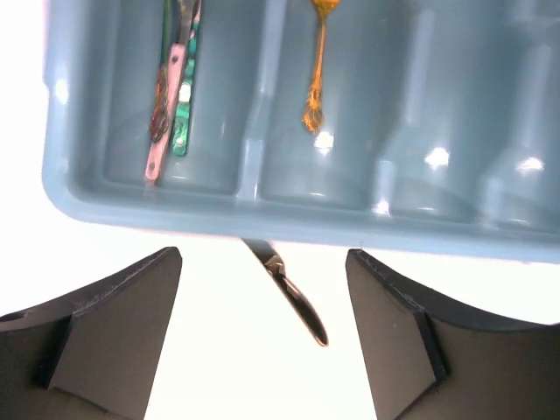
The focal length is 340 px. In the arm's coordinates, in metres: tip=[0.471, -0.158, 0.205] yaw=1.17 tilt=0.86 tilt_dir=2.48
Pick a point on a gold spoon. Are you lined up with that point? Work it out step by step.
Gold spoon: at (311, 118)
Going straight down, the gripper lands at: (230, 232)
Error right in the image ≈ 0.088 m
Error up in the image ≈ 0.099 m
Image right, in the arm's axes = (cos(yaw), sin(yaw)) = (cos(1.17), sin(1.17)) = (0.390, 0.921)
Image up, in the arm's axes = (-sin(yaw), cos(yaw)) = (-0.921, 0.390)
Move = error right × image right + error up × image up = 0.088 × (0.390, 0.921) + 0.099 × (-0.921, 0.390) = (-0.057, 0.120) m
Goal = tip + move = (0.471, -0.158) + (-0.057, 0.120) = (0.414, -0.038) m
Distance to move = √((-0.057)² + 0.120²) = 0.133 m
Lined up (within 0.02 m)? 0.133 ≥ 0.02, so no
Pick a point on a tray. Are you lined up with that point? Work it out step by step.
Tray: at (432, 157)
Going straight down, the gripper lands at: (230, 232)
Error right in the image ≈ 0.221 m
Error up in the image ≈ 0.068 m
Image right, in the arm's axes = (cos(yaw), sin(yaw)) = (cos(1.17), sin(1.17)) = (0.390, 0.921)
Image up, in the arm's axes = (-sin(yaw), cos(yaw)) = (-0.921, 0.390)
Move = error right × image right + error up × image up = 0.221 × (0.390, 0.921) + 0.068 × (-0.921, 0.390) = (0.024, 0.230) m
Goal = tip + move = (0.471, -0.158) + (0.024, 0.230) = (0.495, 0.072) m
Distance to move = √(0.024² + 0.230²) = 0.231 m
Lined up (within 0.02 m)? 0.231 ≥ 0.02, so no
